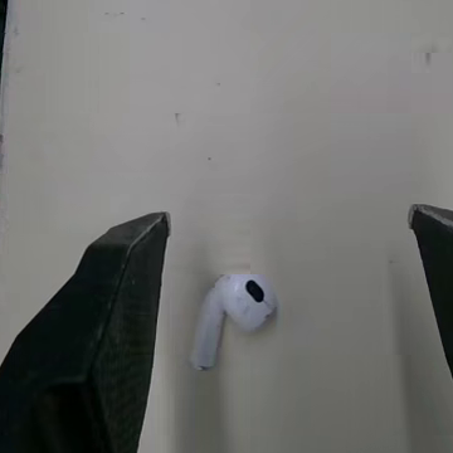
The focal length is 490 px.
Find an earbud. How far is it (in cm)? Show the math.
Pixel: (240, 296)
Edge pixels: (193, 349), (264, 278)
Size in the image = sqrt((264 - 193)^2 + (349 - 278)^2) = 100 px
Real size: about 2.8 cm
Distance = focal length * real size / size in the image = 490 * 2.8 / 100 = 13.7 cm
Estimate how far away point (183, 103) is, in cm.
15.0
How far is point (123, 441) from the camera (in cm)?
6.9
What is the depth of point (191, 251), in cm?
14.4
